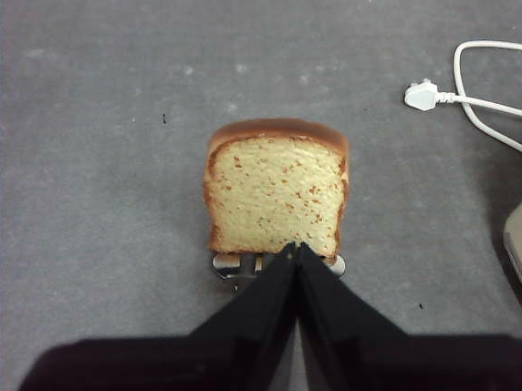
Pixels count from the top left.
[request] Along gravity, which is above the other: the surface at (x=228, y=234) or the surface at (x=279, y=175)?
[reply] The surface at (x=279, y=175)
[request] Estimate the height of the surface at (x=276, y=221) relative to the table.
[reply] Approximately 54 millimeters
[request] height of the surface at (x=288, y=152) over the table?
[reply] Approximately 128 millimeters
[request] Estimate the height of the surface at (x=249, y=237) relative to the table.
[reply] Approximately 32 millimeters
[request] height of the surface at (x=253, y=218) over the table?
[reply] Approximately 55 millimeters
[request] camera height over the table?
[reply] Approximately 343 millimeters
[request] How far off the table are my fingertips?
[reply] Approximately 221 millimeters
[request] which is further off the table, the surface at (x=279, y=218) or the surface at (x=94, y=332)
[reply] The surface at (x=279, y=218)
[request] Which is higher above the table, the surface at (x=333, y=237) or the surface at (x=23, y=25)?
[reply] The surface at (x=333, y=237)
